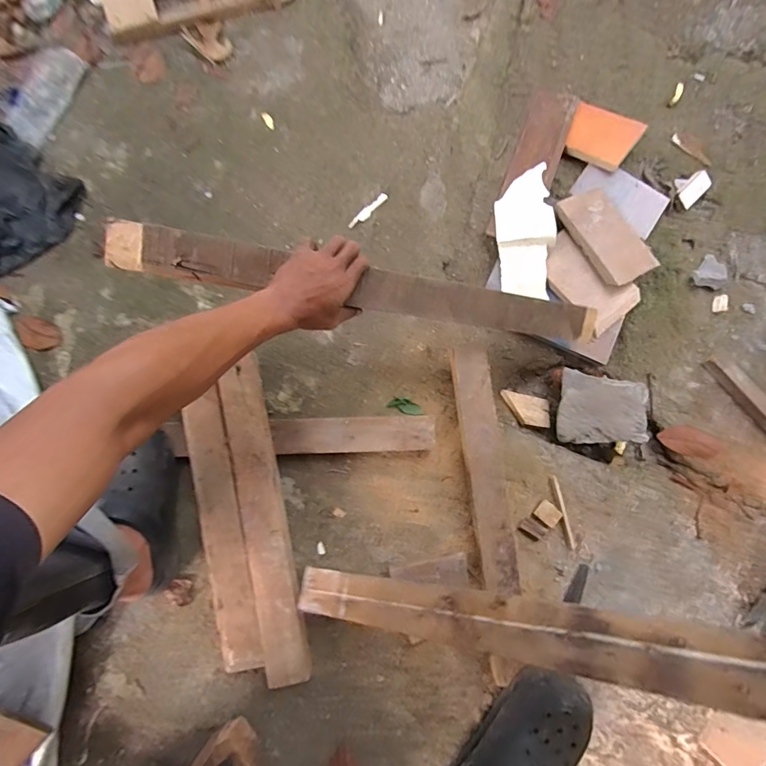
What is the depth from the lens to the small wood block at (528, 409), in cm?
78.8
